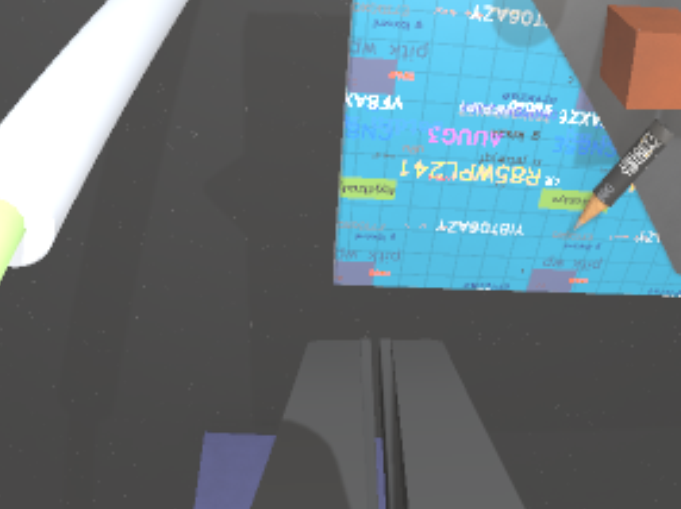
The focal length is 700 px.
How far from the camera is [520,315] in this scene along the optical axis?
1686 millimetres

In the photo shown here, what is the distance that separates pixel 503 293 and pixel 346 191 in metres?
1.216

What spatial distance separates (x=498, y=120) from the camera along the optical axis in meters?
0.464

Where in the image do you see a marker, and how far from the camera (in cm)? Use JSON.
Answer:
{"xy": [627, 170], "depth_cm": 46.6}

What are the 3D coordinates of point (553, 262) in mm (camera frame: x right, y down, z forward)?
(169, 6, 540)

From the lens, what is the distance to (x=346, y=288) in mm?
1626

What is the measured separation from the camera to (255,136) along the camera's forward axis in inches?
54.31

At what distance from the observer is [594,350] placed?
1.772 m

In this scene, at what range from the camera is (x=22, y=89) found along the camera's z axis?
4.241 feet

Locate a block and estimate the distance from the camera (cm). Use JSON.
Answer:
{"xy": [653, 58], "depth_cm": 37.8}

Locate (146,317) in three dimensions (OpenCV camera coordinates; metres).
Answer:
(-0.477, 0.154, 1.674)

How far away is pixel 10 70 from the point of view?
4.152 feet

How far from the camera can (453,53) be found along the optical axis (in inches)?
17.09
